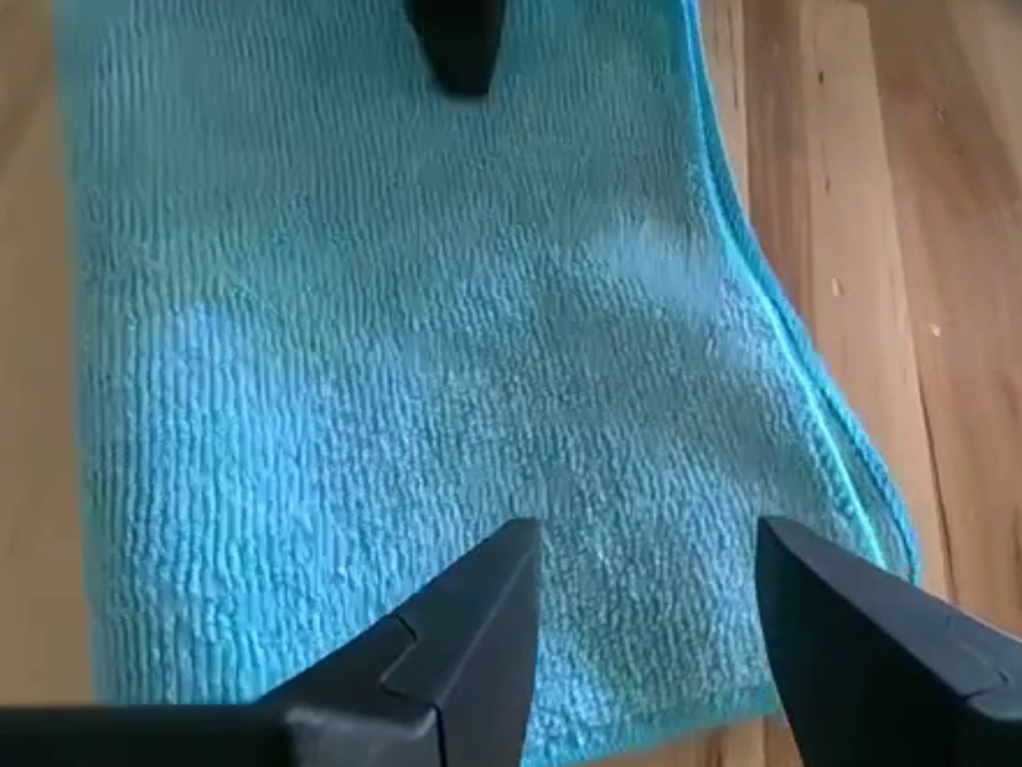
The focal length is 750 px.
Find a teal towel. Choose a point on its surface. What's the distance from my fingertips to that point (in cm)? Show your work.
Where the fingertips would meet: at (655, 548), depth ≈ 10.9 cm
Teal towel: at (441, 327), depth ≈ 17.2 cm
Forward = object depth - fingertip depth = 17.2 - 10.9 = 6.3 cm
Right of the fingertips ≈ -4.3 cm
Down from the fingertips ≈ -3.9 cm
Distance = sqrt(forward^2 + right^2 + down^2) = sqrt(6.3^2 + (-4.3)^2 + (-3.9)^2) = 8.6 cm
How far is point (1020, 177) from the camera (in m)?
0.234
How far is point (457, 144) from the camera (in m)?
0.194
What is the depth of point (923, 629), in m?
0.071
